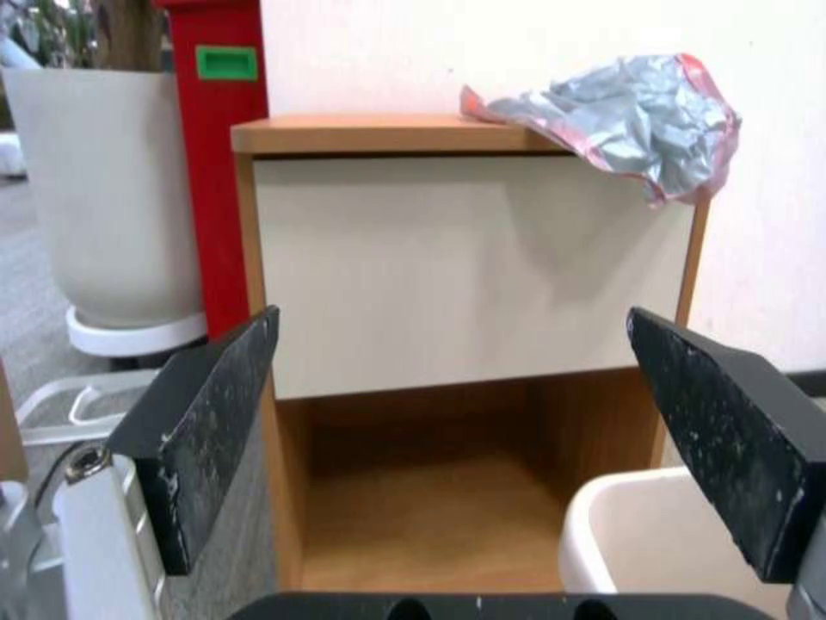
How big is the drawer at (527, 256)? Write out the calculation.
Physical size ≈ 35.1 cm
Edges: (264, 280), (688, 243)
Size in pixels = √((688 − 264)² + (280 − 243)²) = 426 px
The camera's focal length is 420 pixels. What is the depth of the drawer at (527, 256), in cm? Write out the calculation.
Distance = focal length × physical size ÷ size in pixels = 420 × 35.1 ÷ 426 = 34.6 cm
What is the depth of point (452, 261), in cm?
33.5
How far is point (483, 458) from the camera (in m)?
0.64
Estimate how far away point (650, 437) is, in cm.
43.5
